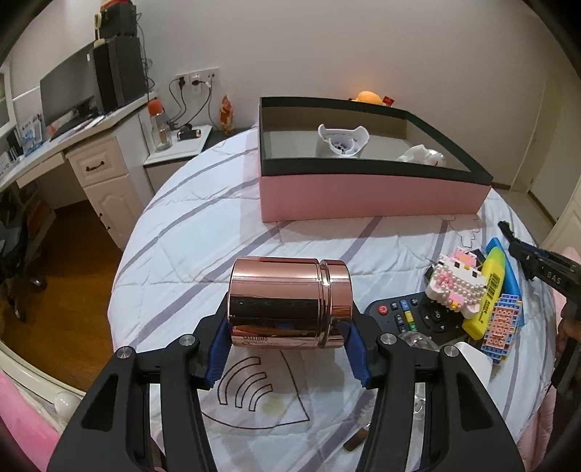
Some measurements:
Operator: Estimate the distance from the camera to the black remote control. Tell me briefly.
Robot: About 12.6 centimetres from the camera.
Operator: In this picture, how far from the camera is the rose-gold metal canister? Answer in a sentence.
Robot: That's 9.0 centimetres.
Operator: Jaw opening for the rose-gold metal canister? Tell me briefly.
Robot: roughly 5.3 centimetres
